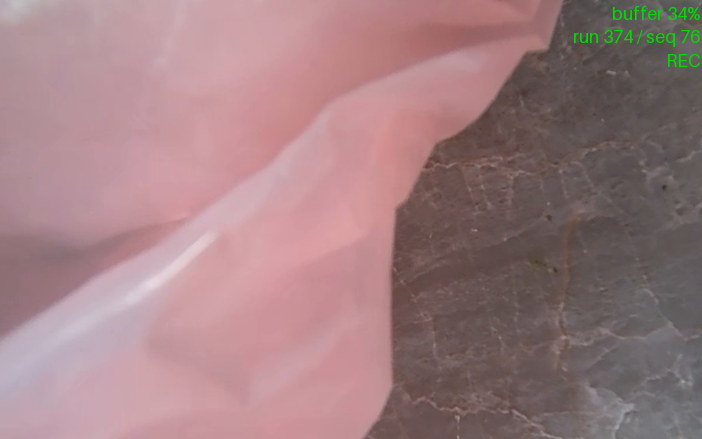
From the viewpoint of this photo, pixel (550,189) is four inches away.
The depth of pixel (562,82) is four inches.
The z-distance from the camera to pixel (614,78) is four inches.
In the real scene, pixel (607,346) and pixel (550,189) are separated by two inches, point to point.
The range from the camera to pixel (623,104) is four inches.
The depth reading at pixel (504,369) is four inches.
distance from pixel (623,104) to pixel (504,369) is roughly three inches
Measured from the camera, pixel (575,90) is four inches away.
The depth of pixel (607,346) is four inches.
